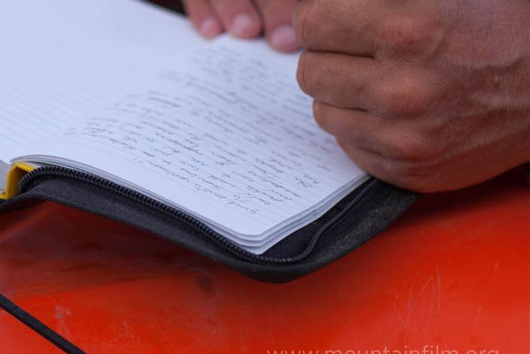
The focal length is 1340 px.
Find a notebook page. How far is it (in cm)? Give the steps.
Position in the image: (217, 142)
Endpoints: (24, 157), (362, 172)
Size in the image = √((362 - 24)² + (172 - 157)²) = 338 px
Real size ≈ 15.2 cm
Distance = focal length · real size / size in the image = 1340 · 15.2 / 338 = 60.3 cm
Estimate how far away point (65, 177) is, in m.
0.57
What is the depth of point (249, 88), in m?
0.65
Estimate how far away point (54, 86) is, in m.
0.64
